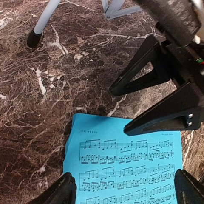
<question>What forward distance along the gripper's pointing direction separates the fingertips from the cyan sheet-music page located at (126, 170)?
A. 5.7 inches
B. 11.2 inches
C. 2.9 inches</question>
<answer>C</answer>
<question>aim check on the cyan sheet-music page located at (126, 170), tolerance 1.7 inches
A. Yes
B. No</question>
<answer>B</answer>
